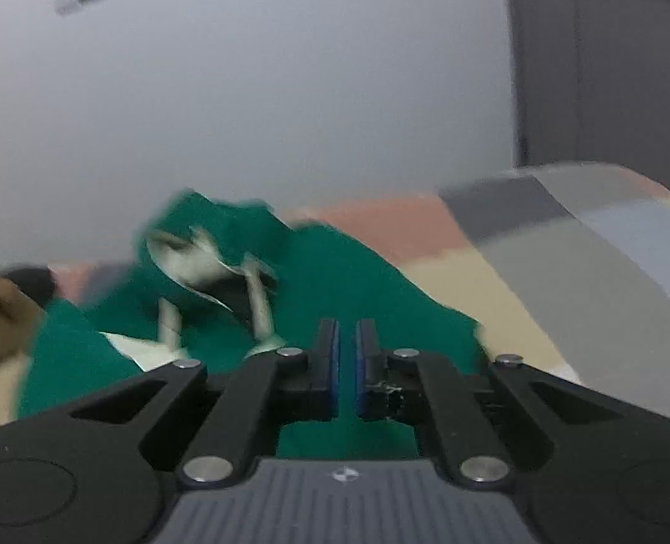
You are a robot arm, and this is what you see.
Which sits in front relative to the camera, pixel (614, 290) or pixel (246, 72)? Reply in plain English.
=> I'd say pixel (614, 290).
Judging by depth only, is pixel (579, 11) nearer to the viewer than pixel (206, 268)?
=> no
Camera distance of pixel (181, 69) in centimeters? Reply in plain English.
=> 143 cm or so.
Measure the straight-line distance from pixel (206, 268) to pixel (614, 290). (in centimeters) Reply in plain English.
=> roughly 52 cm
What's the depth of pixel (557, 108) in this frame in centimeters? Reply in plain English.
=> It's 139 cm away.
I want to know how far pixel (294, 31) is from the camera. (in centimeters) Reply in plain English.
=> Maybe 144 cm.
